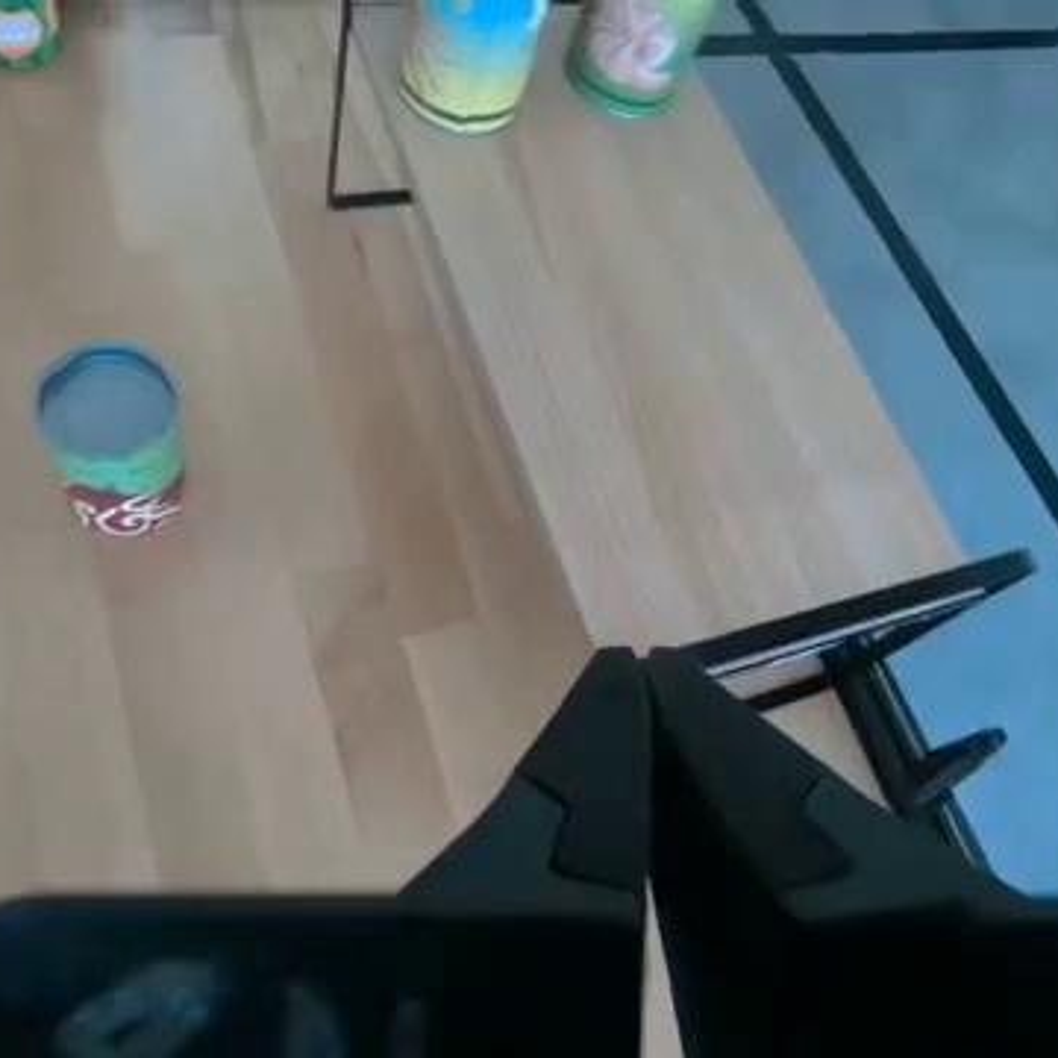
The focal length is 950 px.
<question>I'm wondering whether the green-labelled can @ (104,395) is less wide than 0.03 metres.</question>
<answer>no</answer>
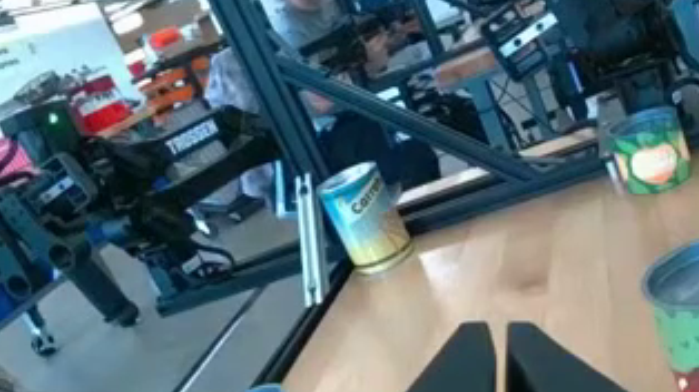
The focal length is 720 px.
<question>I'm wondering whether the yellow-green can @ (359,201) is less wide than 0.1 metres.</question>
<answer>yes</answer>
